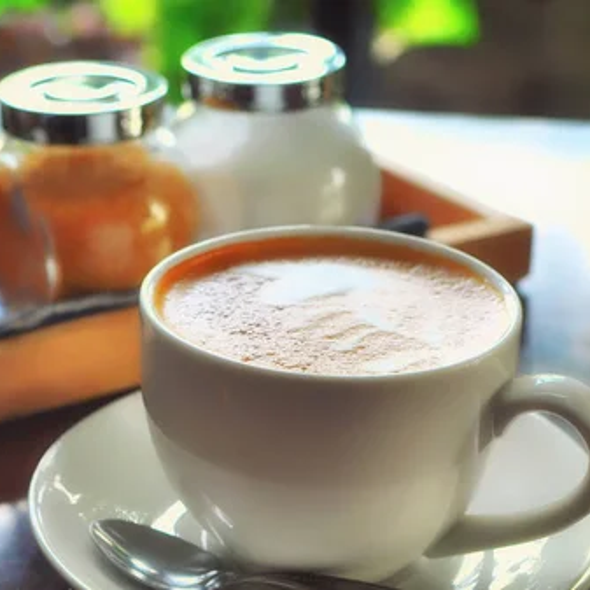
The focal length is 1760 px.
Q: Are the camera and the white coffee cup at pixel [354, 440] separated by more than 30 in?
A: no
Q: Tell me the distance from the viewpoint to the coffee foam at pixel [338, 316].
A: Approximately 48.5 cm.
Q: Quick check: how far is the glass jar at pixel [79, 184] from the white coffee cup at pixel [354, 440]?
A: I'd say 18.2 cm.
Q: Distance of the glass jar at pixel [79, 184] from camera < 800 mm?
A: yes
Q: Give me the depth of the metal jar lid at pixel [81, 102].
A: 59.3 cm.
